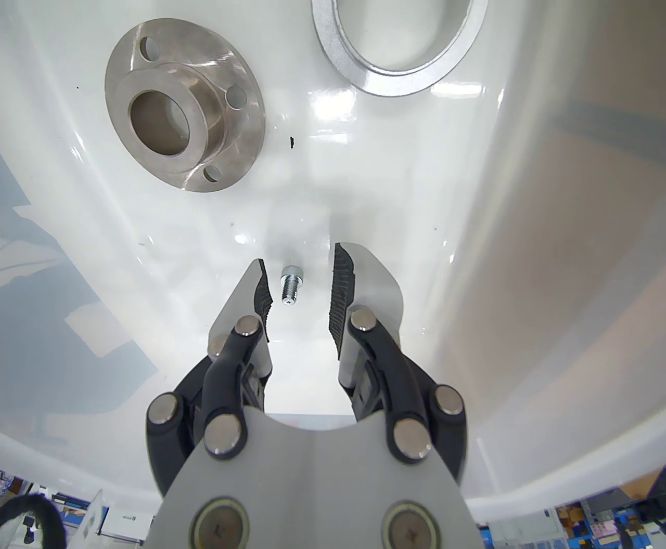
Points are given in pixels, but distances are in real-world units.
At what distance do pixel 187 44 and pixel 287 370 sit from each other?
216 mm

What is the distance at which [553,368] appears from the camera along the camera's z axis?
0.258 ft

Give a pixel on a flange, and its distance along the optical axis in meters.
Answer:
[228,145], 0.091 meters

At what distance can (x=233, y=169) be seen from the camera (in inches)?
3.90

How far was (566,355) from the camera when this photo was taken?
2.90 inches

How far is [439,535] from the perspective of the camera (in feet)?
0.14

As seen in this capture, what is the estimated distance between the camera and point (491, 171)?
10.3 centimetres

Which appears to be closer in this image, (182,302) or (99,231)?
(99,231)

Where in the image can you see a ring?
[400,79]

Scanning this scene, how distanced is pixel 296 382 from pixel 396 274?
0.15m

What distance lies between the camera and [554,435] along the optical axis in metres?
0.08

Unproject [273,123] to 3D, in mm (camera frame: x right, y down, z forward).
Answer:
(-18, -56, 96)

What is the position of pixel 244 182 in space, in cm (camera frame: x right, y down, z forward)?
(-3.4, -3.8, 11.2)

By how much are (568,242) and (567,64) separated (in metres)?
0.06

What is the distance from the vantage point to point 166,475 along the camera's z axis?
0.183 ft

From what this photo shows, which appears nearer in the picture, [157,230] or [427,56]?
[427,56]

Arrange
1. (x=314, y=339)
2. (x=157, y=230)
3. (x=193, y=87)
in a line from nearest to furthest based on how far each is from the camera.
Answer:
(x=193, y=87) → (x=157, y=230) → (x=314, y=339)

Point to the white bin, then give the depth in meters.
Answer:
[520,260], 0.099 meters

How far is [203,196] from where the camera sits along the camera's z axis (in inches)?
4.58

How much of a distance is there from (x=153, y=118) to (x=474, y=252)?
0.485 ft
